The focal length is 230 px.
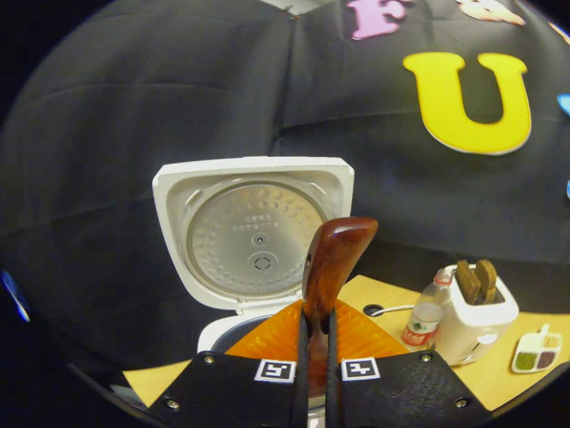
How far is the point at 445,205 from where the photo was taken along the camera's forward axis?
1.404 feet

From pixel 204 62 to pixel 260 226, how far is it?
86.8 cm

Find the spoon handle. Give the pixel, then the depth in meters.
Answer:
[331,265], 0.092 meters

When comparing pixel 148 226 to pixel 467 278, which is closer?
pixel 467 278

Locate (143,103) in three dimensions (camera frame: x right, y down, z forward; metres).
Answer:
(-0.537, -0.437, 0.587)

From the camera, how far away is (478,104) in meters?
0.297

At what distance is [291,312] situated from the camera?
0.401ft

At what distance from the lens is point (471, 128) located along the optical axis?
33.2 centimetres

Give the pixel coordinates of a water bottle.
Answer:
(424, 316)

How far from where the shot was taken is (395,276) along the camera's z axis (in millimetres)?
573

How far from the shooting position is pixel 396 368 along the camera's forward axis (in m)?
0.055

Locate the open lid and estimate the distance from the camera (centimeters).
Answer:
(254, 230), 24.9 centimeters

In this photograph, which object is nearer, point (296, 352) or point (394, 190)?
point (296, 352)

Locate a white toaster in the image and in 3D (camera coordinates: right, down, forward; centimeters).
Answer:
(476, 313), at (27.1, 17.4, 20.2)

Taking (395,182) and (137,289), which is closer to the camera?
(395,182)

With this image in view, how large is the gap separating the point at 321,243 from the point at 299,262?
19.8cm

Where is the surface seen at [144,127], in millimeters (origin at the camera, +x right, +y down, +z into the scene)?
(-528, -341, 630)

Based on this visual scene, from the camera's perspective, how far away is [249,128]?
0.816 metres

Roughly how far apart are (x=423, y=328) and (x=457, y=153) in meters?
0.430

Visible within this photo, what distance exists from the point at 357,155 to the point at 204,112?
59.0 cm

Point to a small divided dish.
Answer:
[535,358]

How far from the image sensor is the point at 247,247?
0.253m
